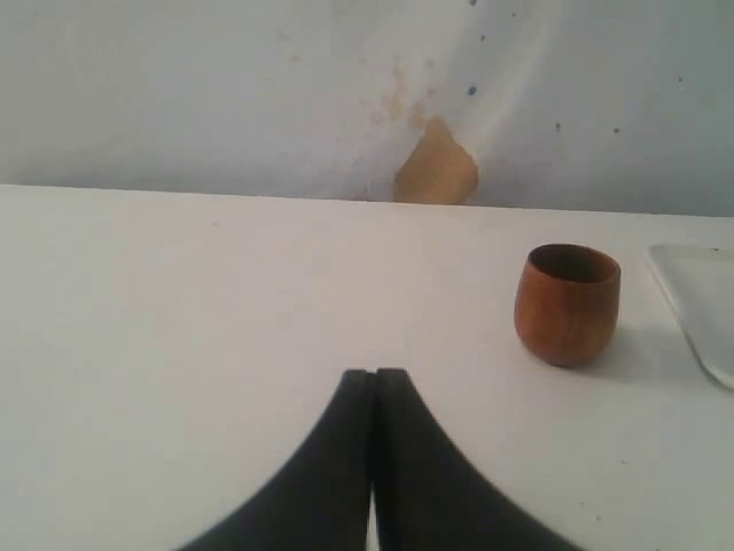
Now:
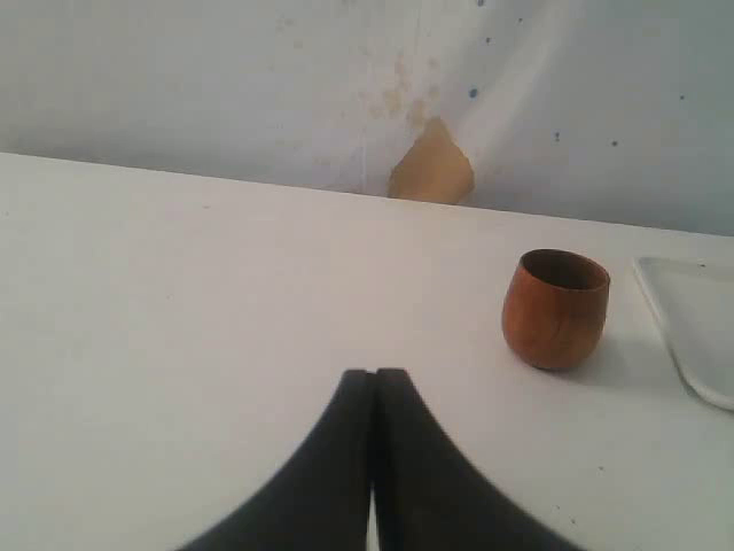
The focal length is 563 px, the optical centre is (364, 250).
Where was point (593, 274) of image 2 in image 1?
[603, 266]
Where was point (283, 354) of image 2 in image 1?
[296, 365]
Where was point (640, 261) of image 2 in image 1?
[652, 249]
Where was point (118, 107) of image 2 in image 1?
[121, 130]
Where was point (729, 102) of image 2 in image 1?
[732, 83]
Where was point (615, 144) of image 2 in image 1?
[617, 131]
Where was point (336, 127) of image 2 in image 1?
[337, 135]
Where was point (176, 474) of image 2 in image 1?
[195, 493]
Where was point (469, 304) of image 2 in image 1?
[480, 304]
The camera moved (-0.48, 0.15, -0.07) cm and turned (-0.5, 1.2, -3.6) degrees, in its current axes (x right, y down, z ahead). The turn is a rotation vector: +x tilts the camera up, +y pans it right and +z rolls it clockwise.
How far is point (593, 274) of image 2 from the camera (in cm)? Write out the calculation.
In image 1: (603, 266)
Lens distortion: small
Without the rotation = (603, 266) rotated by (0.5, -1.2, 3.6) degrees = (588, 275)
Shift in x = 588 − 593 = -5 px, too small to triangulate
Depth ≈ 43.5 cm
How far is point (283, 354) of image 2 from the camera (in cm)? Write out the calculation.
In image 1: (296, 365)
Lens distortion: small
Without the rotation = (296, 365) rotated by (0.5, -1.2, 3.6) degrees = (277, 355)
Shift in x = 277 − 283 = -6 px, too small to triangulate
Depth ≈ 43.4 cm
